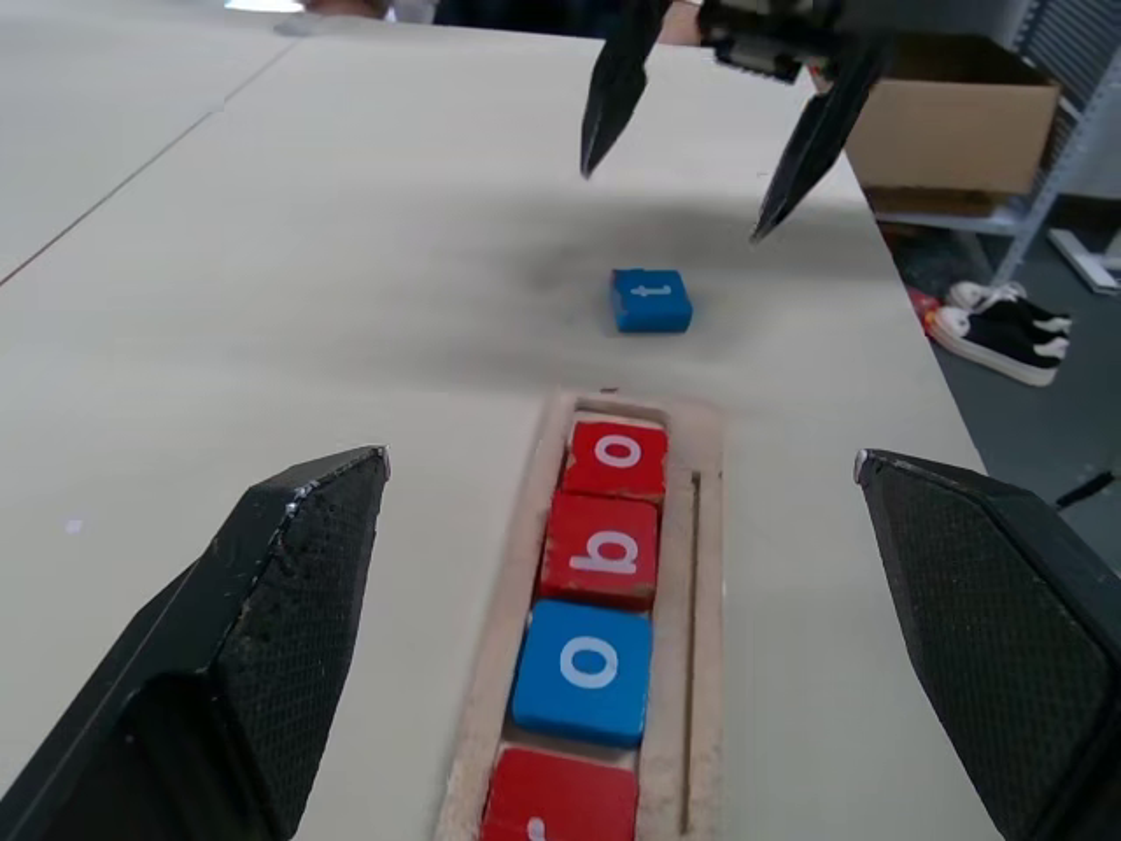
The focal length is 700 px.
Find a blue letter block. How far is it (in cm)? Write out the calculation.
Pixel: (582, 687)
Edge pixels: (574, 737), (595, 608)
Size in pixels = √((595 - 574)² + (737 - 608)²) = 131 px
True size ≈ 3.3 cm
Depth = focal length × true size / size in pixels = 700 × 3.3 / 131 = 17.6 cm
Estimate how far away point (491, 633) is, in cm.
18.1
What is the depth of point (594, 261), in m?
0.32
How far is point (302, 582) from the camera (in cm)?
7.2
